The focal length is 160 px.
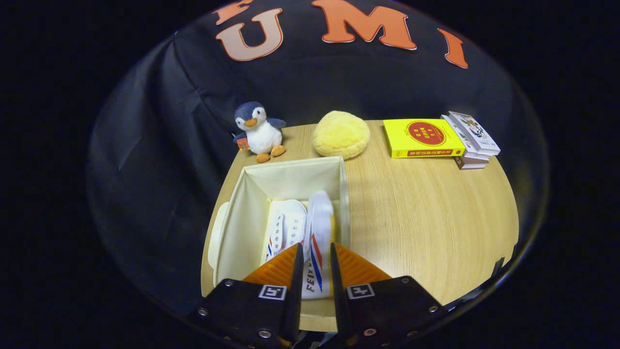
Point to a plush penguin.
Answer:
(257, 132)

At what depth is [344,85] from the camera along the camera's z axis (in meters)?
0.367

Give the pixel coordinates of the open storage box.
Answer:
(232, 228)

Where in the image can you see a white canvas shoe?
(317,242)

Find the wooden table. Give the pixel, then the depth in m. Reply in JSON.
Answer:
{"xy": [426, 218], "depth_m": 0.205}

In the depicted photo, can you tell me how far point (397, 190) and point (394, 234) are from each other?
0.090 metres

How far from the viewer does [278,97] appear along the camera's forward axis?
0.420 metres

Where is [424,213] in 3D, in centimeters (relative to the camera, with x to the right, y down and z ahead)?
(17.9, 6.1, 21.2)

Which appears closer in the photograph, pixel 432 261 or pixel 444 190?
pixel 432 261

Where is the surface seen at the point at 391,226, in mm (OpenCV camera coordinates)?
(115, 79, 212)

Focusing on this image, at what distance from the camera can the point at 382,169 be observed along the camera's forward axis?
0.283m

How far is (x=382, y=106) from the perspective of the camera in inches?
15.21

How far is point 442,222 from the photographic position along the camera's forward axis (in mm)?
192

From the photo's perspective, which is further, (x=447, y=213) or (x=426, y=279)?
(x=447, y=213)

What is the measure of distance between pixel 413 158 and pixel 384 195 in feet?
0.414

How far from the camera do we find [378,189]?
0.845ft

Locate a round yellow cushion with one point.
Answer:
(340, 134)

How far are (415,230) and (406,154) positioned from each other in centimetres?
17.2

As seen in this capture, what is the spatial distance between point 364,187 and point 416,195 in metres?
0.095

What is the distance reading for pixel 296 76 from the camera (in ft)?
1.194

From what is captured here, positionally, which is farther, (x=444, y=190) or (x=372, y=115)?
(x=372, y=115)

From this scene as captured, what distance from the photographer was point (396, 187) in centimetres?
25.2
